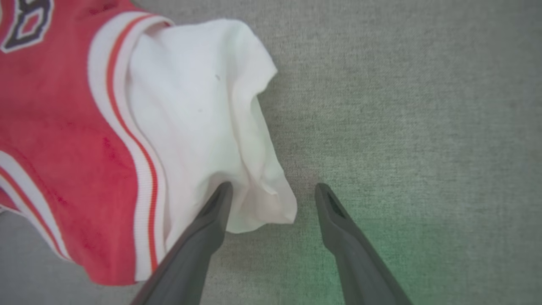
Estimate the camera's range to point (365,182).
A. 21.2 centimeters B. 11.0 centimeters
B. 11.0 centimeters
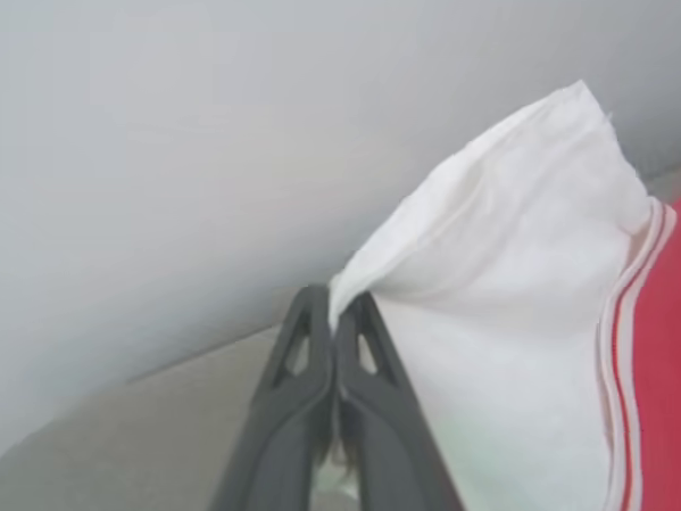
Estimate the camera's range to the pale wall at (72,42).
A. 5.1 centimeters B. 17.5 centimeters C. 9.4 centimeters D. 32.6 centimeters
D. 32.6 centimeters
